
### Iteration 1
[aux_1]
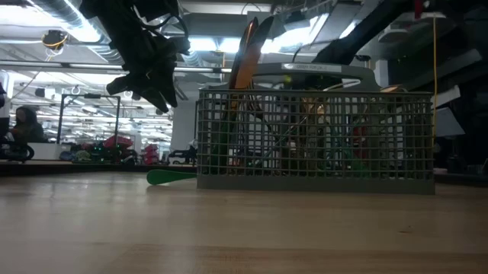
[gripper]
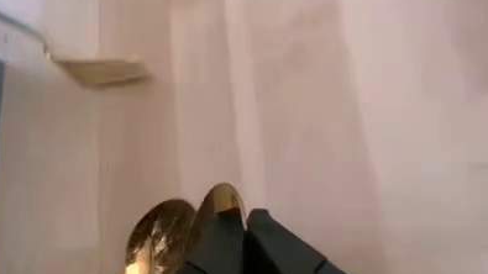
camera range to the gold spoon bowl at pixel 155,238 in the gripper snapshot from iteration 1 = 19cm

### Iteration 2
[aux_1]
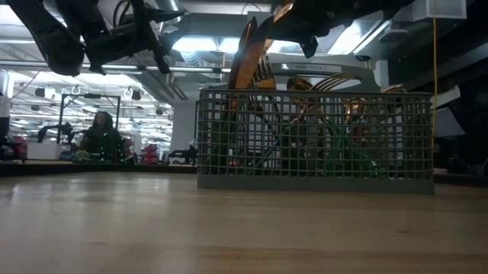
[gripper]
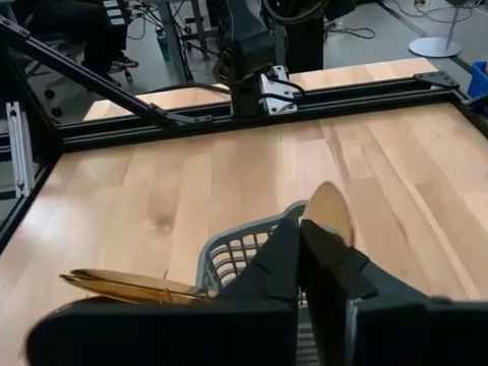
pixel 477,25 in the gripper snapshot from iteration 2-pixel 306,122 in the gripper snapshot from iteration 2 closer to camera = pixel 306,122 in the gripper snapshot from iteration 2
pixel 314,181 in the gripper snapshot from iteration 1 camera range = 19cm
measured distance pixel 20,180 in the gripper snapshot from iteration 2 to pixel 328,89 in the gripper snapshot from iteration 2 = 55cm
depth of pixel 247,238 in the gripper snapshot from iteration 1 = 9cm
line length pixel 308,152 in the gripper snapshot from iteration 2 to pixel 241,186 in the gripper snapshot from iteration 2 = 12cm
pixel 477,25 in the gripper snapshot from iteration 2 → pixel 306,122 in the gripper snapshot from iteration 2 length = 346cm
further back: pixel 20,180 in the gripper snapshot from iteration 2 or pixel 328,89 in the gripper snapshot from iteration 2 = pixel 328,89 in the gripper snapshot from iteration 2
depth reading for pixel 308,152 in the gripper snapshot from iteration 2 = 53cm
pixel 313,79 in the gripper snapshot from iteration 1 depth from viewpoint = 21cm
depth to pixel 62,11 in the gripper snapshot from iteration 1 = 26cm
